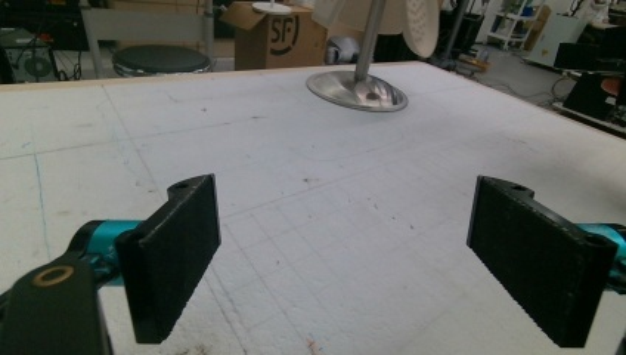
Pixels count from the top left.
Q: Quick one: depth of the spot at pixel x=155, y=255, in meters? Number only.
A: 0.065
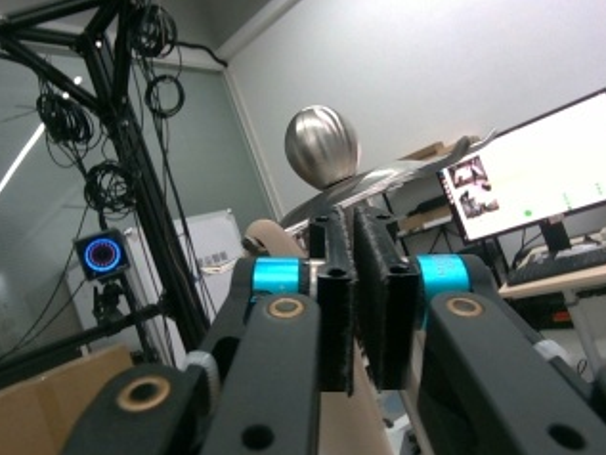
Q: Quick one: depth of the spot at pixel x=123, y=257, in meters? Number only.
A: 1.234
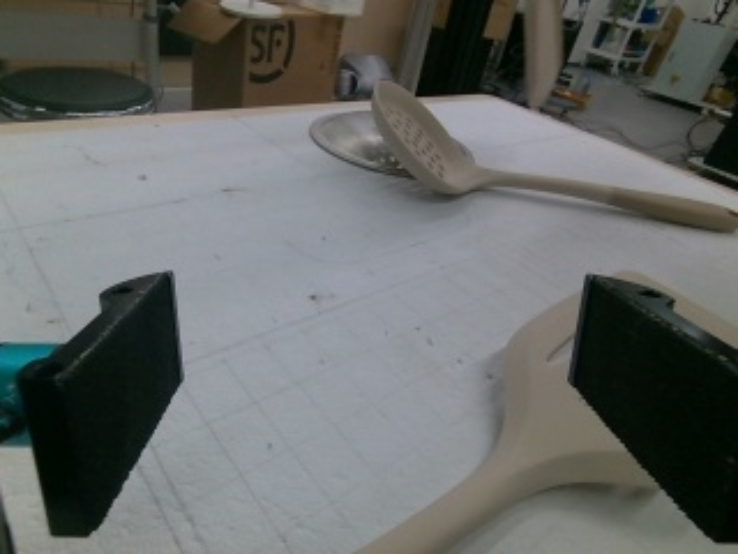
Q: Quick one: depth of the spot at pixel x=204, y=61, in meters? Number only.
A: 1.798
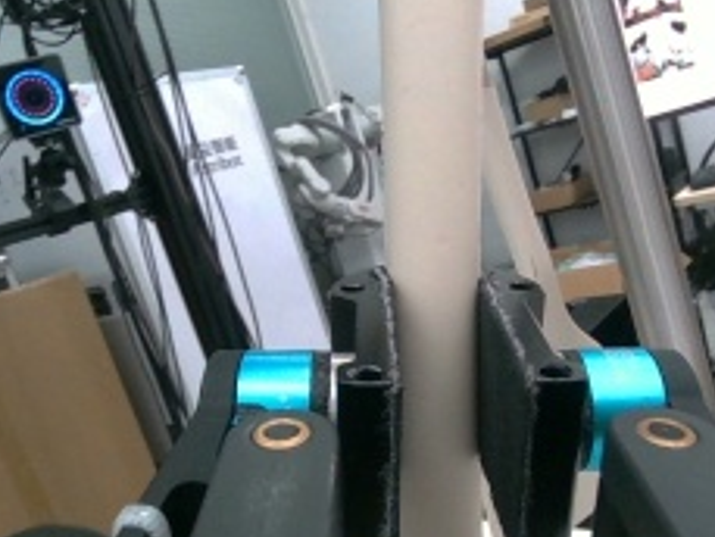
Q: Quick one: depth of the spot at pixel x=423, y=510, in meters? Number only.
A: 0.108
